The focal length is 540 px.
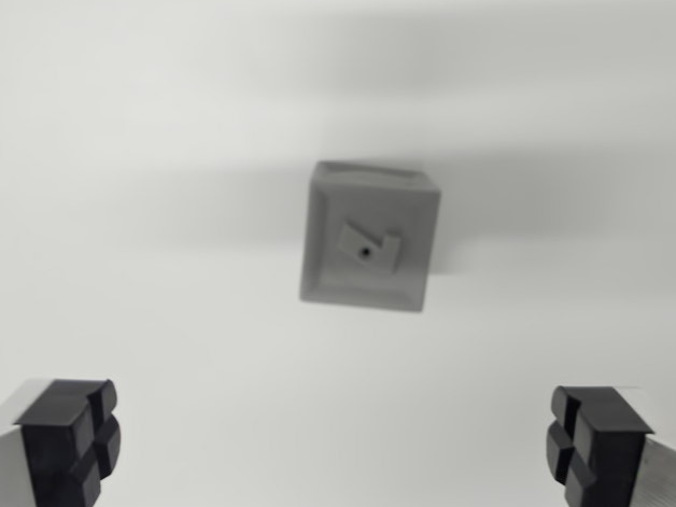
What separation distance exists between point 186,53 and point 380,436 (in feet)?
0.749

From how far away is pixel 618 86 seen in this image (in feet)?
0.839

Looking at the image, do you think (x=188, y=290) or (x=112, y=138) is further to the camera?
(x=188, y=290)

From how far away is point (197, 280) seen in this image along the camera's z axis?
29.1 centimetres

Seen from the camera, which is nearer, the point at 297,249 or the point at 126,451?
the point at 297,249

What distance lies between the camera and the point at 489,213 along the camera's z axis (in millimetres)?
275

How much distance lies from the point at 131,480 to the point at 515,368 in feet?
0.765

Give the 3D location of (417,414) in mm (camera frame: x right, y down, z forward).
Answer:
(45, 92, 310)

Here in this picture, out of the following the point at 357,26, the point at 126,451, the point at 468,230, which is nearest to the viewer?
the point at 357,26

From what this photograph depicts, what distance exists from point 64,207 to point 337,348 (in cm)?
15.9

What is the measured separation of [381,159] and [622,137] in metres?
0.116

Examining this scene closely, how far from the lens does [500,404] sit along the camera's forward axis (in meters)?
0.306

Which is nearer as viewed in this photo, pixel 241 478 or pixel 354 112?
pixel 354 112

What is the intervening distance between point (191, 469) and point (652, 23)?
0.336 meters

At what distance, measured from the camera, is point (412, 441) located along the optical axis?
1.033 ft

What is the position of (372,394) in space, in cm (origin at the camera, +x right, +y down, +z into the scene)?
(2.0, 7.9, 30.7)

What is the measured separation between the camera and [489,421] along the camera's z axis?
1.015 ft

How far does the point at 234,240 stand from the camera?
11.16 inches

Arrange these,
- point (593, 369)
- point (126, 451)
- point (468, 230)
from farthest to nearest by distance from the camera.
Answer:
point (126, 451) > point (593, 369) > point (468, 230)

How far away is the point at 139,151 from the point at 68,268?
2.97 inches

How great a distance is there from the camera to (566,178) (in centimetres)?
26.9

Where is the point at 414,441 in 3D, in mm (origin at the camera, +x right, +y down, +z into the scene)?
(44, 109, 315)

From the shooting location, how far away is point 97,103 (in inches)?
10.48
